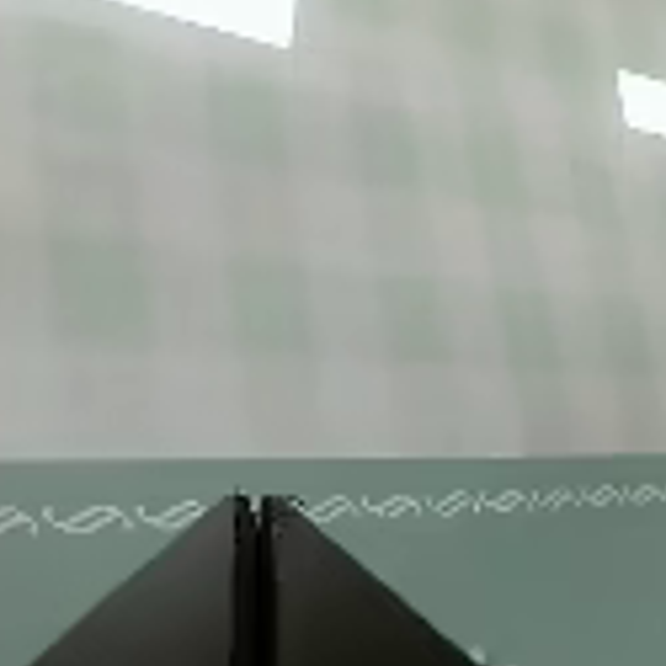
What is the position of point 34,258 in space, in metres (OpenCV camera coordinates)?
(-0.097, -0.024, 0.412)

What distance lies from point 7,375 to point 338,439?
14.0 centimetres

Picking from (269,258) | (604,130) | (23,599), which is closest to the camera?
(23,599)

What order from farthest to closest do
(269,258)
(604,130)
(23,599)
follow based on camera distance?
1. (604,130)
2. (269,258)
3. (23,599)

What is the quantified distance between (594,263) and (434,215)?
11.7 centimetres

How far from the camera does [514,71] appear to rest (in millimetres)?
642

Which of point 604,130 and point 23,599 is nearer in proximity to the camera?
point 23,599

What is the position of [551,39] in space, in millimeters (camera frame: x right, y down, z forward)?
(114, -154, 678)

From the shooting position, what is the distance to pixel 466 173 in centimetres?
59.0

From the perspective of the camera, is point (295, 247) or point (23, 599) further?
point (295, 247)

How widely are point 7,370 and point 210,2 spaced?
18.8 cm

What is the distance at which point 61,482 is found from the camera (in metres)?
0.395

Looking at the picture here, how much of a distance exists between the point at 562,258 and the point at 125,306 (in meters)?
0.266

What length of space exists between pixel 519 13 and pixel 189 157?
0.261 m

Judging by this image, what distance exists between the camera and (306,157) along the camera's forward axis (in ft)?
1.699

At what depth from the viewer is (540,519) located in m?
0.554

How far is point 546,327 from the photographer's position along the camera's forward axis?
1.960 ft

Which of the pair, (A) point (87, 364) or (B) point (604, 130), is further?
(B) point (604, 130)

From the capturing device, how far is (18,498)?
382mm

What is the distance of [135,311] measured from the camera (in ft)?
1.427

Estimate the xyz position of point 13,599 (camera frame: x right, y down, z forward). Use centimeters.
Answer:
(-9.4, 7.8, 37.1)

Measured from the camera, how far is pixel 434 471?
516 millimetres

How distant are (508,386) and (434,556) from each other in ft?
0.325
